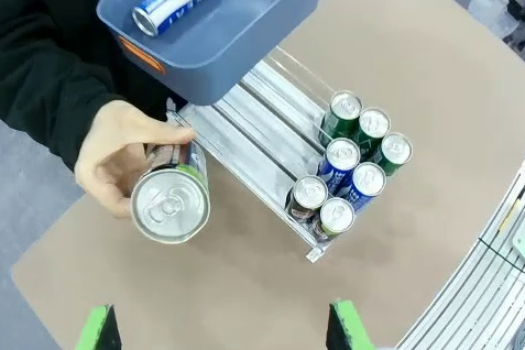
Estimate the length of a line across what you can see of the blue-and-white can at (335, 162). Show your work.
Physical size: about 4.6 cm
Endpoints: (325, 154), (349, 173)
Apparent size = sqrt((349 - 325)^2 + (173 - 154)^2) = 31 px
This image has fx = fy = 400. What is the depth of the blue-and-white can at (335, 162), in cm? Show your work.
Depth = focal length * physical size / apparent size = 400 * 4.6 / 31 = 59.4 cm
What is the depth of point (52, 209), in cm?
164.7
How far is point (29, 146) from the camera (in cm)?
174.8
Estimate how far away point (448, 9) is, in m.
0.822
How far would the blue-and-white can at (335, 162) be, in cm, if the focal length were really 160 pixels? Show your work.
Depth = focal length * physical size / apparent size = 160 * 4.6 / 31 = 23.7 cm
